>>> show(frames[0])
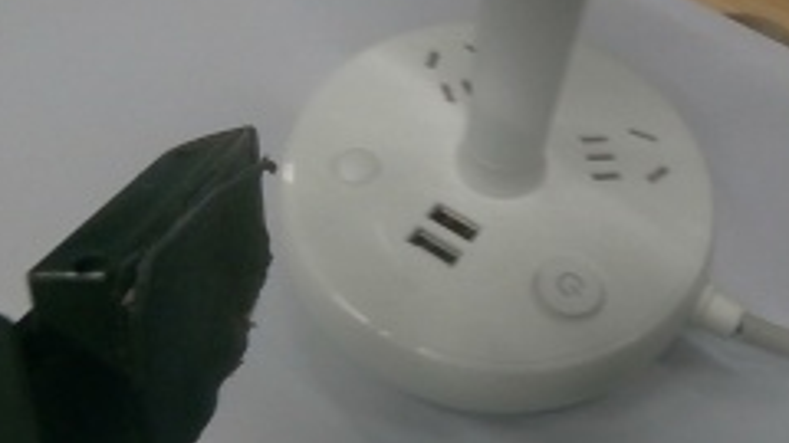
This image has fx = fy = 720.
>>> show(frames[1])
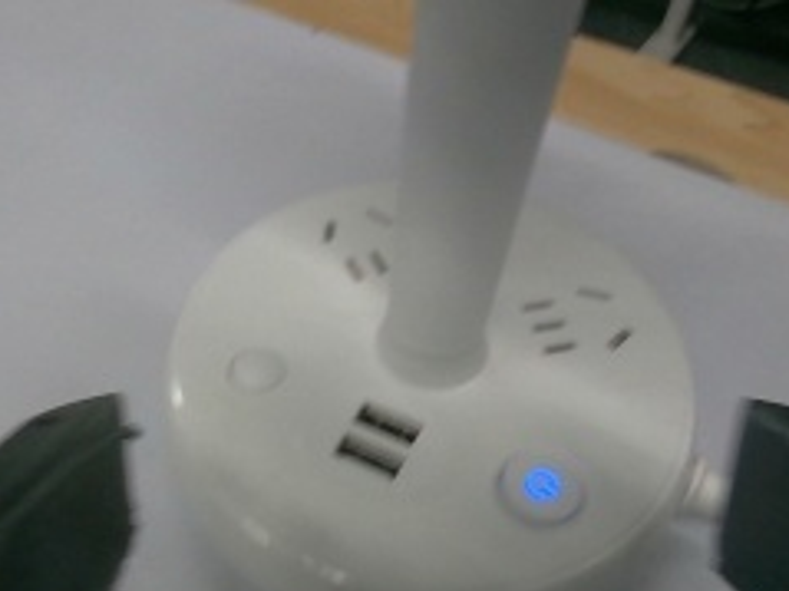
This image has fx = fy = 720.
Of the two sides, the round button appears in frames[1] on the right.
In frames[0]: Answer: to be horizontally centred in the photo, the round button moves left.
